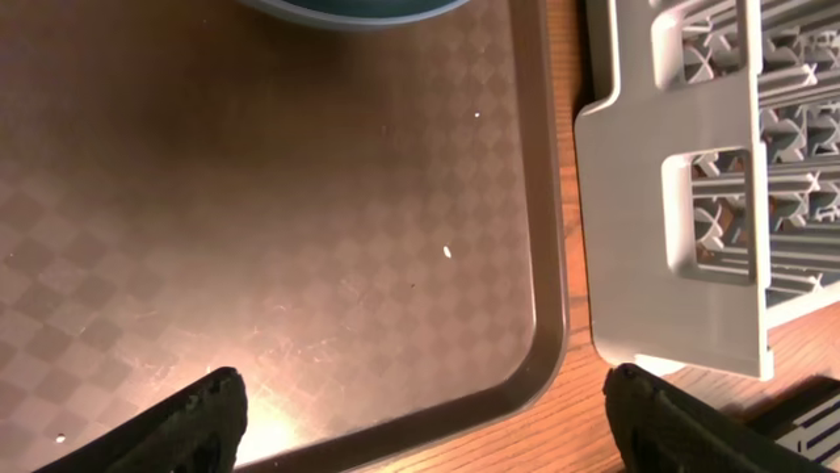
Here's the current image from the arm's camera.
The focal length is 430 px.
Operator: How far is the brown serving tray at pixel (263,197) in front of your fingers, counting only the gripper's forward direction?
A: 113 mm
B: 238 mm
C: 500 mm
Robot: A: 113 mm
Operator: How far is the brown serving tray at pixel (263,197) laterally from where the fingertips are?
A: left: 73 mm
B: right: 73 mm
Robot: A: left: 73 mm
